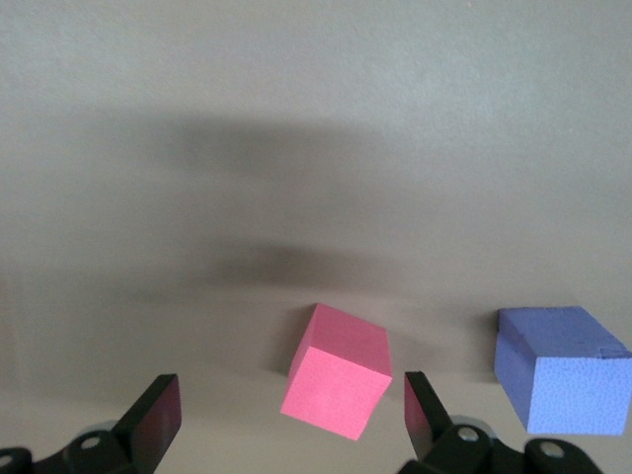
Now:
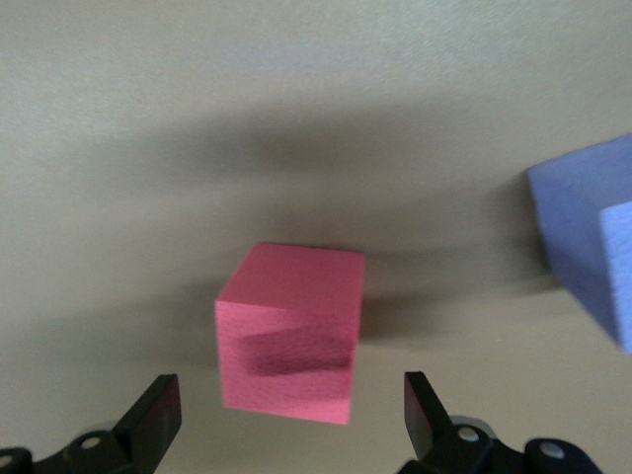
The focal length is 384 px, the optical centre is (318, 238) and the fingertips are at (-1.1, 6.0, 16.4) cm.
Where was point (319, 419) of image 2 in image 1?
[341, 433]
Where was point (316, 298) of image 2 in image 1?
[364, 358]
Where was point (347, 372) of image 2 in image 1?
[371, 408]
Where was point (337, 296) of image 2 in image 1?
[376, 359]
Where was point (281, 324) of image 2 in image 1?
[342, 369]
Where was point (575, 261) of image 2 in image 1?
[514, 374]
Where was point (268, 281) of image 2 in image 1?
[333, 338]
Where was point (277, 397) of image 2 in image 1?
[320, 413]
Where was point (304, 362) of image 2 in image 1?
[347, 396]
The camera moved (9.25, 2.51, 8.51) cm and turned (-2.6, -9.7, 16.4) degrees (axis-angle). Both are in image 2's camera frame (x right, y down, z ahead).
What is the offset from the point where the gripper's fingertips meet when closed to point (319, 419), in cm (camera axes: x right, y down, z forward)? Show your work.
In image 1: (341, 433)
Lens distortion: small
With the camera's turn undone = (341, 433) rotated by (2.6, 9.7, -16.4) degrees = (459, 395)
Parallax in x = 459 − 319 = 140 px
Pixels from centre = 459 − 318 = 141 px
Depth = (focal length × move right − pixels from centre × move ahead) ÷ parallax = (384 × 9.25 − 141 × 8.51) ÷ 140 = (3552 − 1199.91) ÷ 140 = 2352.09 ÷ 140 = 16.8 cm
Right of the camera = (x − centre x) × depth ÷ focal length = (319 − 318) × 16.8 ÷ 384 = 0.0 cm
Down from the camera = (y − centre y) × depth ÷ focal length = (419 − 238) × 16.8 ÷ 384 = 7.9 cm
From the fingertips = (right, down, depth) − fingertips = (0.0, 7.9, 16.8) − (-1.1, 6.0, 16.4) = (1.1, 1.9, 0.4) cm
Would closing now pinch that exact spot? no
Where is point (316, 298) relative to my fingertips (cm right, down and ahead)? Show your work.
In image 1: (364, 358)
Lens distortion: small
With the camera's turn undone = (364, 358) rotated by (2.6, 9.7, -16.4) degrees = (461, 316)
Parallax in x = 461 − 316 = 145 px
Pixels from centre = 461 − 318 = 143 px
Depth = (focal length × move right − pixels from centre × move ahead) ÷ parallax = (384 × 9.25 − 143 × 8.51) ÷ 145 = (3552 − 1216.93) ÷ 145 = 2335.07 ÷ 145 = 16.1 cm
Right of the camera = (x − centre x) × depth ÷ focal length = (316 − 318) × 16.1 ÷ 384 = -0.1 cm
Down from the camera = (y − centre y) × depth ÷ focal length = (298 − 238) × 16.1 ÷ 384 = 2.5 cm
From the fingertips = (right, down, depth) − fingertips = (-0.1, 2.5, 16.1) − (-1.1, 6.0, 16.4) = (1.0, -3.5, -0.3) cm
Would closing now pinch that exact spot? no
